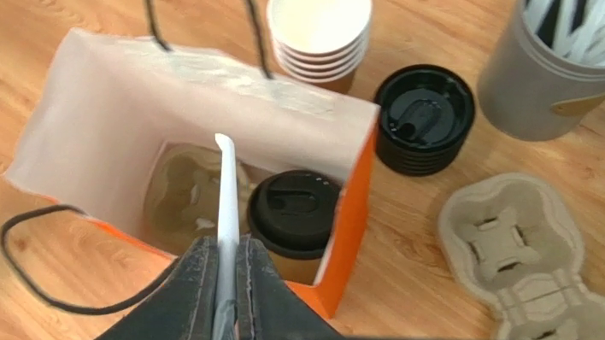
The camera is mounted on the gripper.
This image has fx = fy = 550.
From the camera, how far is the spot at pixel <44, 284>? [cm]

58 centimetres, roughly.

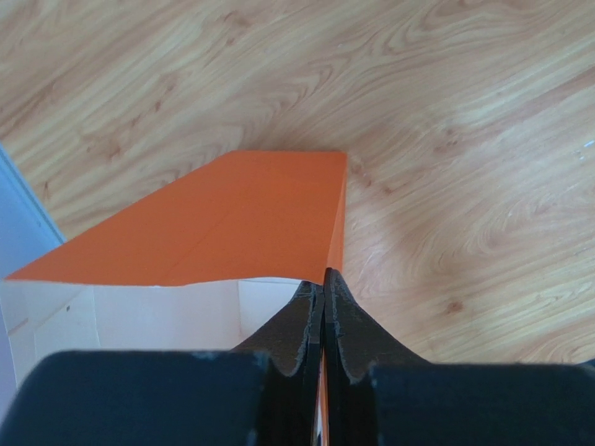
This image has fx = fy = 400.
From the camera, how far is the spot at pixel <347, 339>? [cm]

8 centimetres, roughly.

